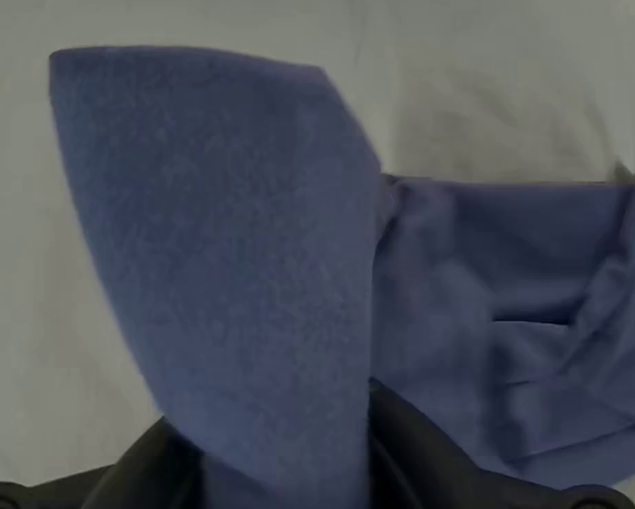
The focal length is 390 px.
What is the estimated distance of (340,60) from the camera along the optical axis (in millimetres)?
231

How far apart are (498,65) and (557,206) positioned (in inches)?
4.20

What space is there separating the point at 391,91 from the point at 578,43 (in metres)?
0.173

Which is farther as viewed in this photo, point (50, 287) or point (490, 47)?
point (490, 47)

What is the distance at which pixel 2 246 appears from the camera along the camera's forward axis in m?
0.213

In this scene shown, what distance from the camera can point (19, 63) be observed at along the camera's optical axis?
24.6cm

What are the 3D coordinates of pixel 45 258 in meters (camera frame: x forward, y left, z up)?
(0.211, 0.172, -0.009)

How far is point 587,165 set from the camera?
212mm

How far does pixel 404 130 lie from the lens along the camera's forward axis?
220 millimetres

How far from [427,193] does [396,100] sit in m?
0.066

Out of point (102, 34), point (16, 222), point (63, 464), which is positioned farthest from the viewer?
point (102, 34)

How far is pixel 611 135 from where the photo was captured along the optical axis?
216mm

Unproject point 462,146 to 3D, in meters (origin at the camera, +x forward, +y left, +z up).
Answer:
(0.217, -0.087, 0.062)

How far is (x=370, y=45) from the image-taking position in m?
0.232

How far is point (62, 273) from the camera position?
209 mm

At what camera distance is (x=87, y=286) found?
0.678ft

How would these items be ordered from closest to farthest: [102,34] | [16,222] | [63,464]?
[63,464] < [16,222] < [102,34]

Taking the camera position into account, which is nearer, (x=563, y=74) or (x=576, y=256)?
(x=576, y=256)

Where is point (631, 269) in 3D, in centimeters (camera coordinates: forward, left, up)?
(18.8, -18.8, -1.7)

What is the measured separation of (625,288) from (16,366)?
0.377 m

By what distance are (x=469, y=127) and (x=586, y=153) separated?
87 mm

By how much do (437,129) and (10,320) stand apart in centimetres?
29.9
